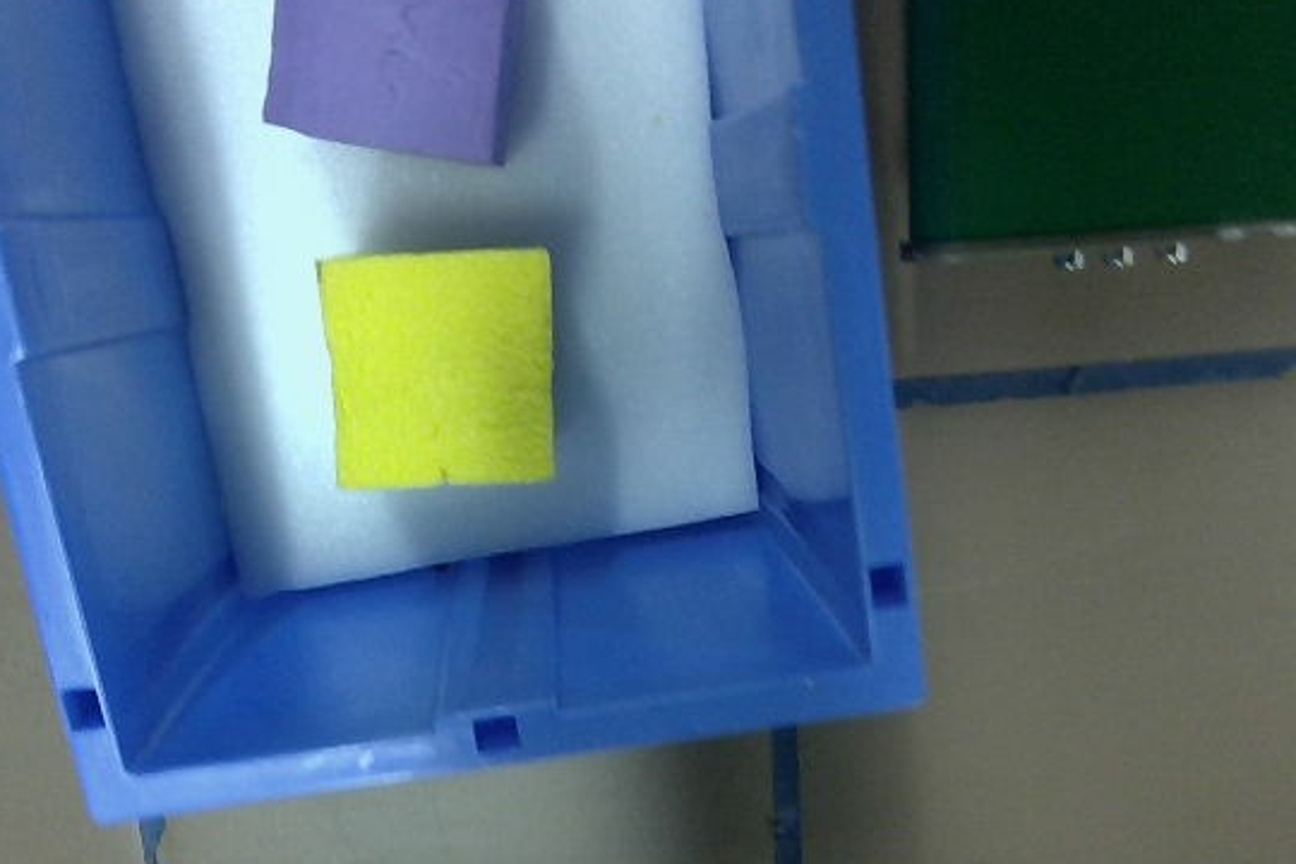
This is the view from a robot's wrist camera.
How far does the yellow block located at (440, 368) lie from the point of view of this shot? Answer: 30.5 centimeters.
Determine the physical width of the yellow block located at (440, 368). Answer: Maybe 6.1 centimeters.
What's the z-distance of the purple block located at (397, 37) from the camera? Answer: Roughly 30.0 centimeters from the viewpoint.
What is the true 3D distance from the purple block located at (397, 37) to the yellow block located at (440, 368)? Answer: 9.0 centimeters
